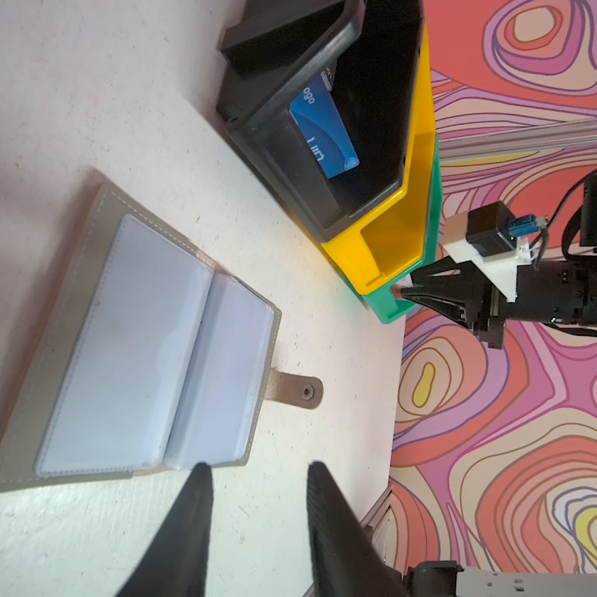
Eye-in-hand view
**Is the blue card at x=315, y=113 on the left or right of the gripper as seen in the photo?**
right

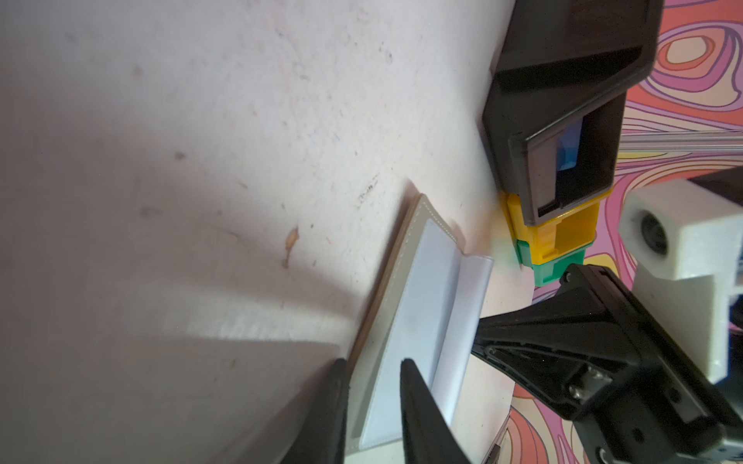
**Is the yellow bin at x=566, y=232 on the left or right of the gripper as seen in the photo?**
right

